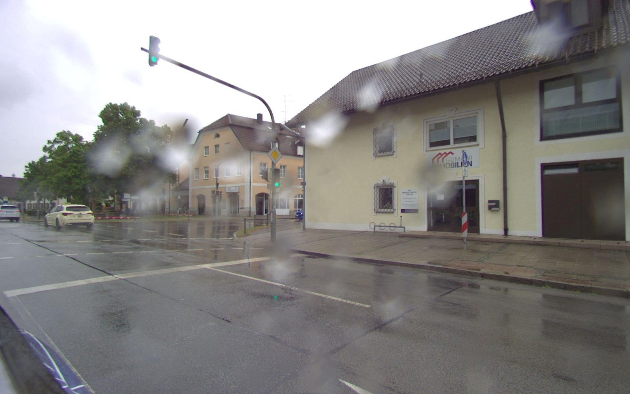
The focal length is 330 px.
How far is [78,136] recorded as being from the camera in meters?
62.4

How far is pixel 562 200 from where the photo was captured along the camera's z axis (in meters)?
11.3

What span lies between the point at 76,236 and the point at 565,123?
21036 mm

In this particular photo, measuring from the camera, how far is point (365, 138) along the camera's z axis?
16727 millimetres

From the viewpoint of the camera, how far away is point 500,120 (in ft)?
41.4

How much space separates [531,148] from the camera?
1189 centimetres

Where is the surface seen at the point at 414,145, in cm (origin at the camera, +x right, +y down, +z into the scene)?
(478, -222, 1493)

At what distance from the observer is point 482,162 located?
13006 mm

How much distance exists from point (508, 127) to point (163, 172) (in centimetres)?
3766

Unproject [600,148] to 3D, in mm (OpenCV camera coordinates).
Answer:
(9400, -1484, 10605)

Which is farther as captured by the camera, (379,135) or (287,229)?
(287,229)

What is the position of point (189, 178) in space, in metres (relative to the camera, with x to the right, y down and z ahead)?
(-17.35, -2.49, 47.08)

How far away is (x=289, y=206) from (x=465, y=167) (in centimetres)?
3159

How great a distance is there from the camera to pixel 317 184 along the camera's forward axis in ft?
62.0

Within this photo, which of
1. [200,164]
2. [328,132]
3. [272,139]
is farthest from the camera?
[200,164]

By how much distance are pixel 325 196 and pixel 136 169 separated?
2897 centimetres

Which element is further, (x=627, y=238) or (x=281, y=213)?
(x=281, y=213)

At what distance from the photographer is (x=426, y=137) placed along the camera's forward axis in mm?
14619

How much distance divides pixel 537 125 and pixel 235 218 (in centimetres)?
3235

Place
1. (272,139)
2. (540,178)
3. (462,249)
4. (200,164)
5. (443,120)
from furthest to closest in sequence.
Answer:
(200,164) → (272,139) → (443,120) → (540,178) → (462,249)

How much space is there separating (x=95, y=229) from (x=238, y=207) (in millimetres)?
23858

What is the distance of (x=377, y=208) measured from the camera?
16.3 meters

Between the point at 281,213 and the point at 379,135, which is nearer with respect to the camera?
the point at 379,135
